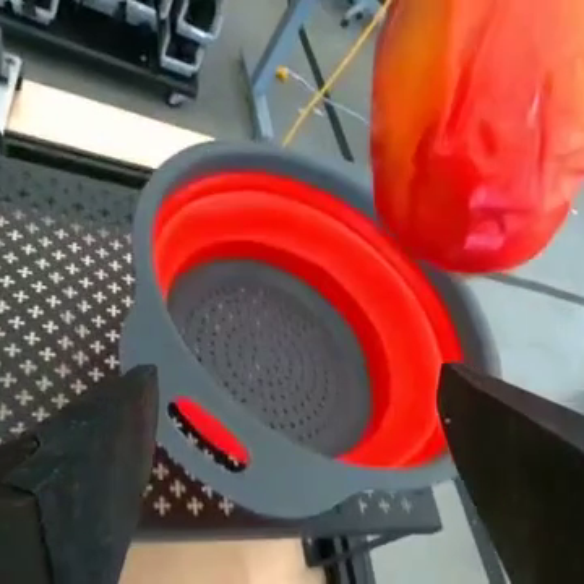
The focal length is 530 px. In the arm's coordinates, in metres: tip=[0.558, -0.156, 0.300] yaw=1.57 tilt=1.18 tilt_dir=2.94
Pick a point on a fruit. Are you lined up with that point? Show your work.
Fruit: at (503, 120)
Going straight down, the gripper lands at: (112, 583)
Gap right in the picture: about 0.039 m
Gap up in the picture: about 0.061 m
Picture right, in the arm's axes = (cos(yaw), sin(yaw)) = (cos(1.57), sin(1.57)) = (0.001, 1.000)
Picture up, in the arm's axes = (-sin(yaw), cos(yaw)) = (-1.000, 0.001)
Move = gap right * picture right + gap up * picture up = 0.039 * (0.001, 1.000) + 0.061 * (-1.000, 0.001) = (-0.061, 0.039) m
Goal = tip + move = (0.558, -0.156) + (-0.061, 0.039) = (0.497, -0.117) m
Distance to move = sqrt((-0.061)^2 + 0.039^2) = 0.072 m
Lined up (within 0.02 m)? 0.072 >= 0.02, so no
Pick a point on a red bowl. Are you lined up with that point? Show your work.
Red bowl: at (213, 244)
Going straight down, the gripper lands at: (112, 583)
Gap right in the picture: about 0.020 m
Gap up in the picture: about 0.177 m
Picture right, in the arm's axes = (cos(yaw), sin(yaw)) = (cos(1.57), sin(1.57)) = (0.001, 1.000)
Picture up, in the arm's axes = (-sin(yaw), cos(yaw)) = (-1.000, 0.001)
Move = gap right * picture right + gap up * picture up = 0.020 * (0.001, 1.000) + 0.177 * (-1.000, 0.001) = (-0.177, 0.020) m
Goal = tip + move = (0.558, -0.156) + (-0.177, 0.020) = (0.381, -0.136) m
Distance to move = sqrt((-0.177)^2 + 0.020^2) = 0.178 m
Lined up (within 0.02 m)? 0.178 >= 0.02, so no
